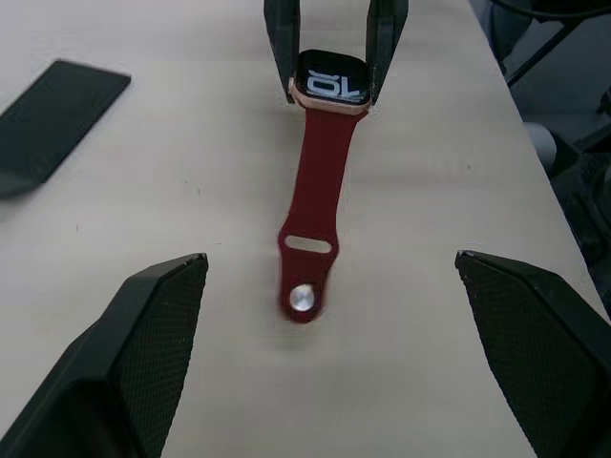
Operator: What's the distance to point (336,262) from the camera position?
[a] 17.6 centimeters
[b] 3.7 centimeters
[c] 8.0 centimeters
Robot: [a] 17.6 centimeters
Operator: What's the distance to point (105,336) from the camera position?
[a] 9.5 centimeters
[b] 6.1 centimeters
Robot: [b] 6.1 centimeters
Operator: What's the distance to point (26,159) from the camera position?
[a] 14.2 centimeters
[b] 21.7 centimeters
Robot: [b] 21.7 centimeters
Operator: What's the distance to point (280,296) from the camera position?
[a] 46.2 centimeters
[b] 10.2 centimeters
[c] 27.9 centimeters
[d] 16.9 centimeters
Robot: [d] 16.9 centimeters
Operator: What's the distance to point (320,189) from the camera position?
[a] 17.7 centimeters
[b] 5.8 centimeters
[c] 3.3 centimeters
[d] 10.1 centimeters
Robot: [a] 17.7 centimeters
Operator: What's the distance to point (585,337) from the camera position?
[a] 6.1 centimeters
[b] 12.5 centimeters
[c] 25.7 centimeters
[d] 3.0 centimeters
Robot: [a] 6.1 centimeters
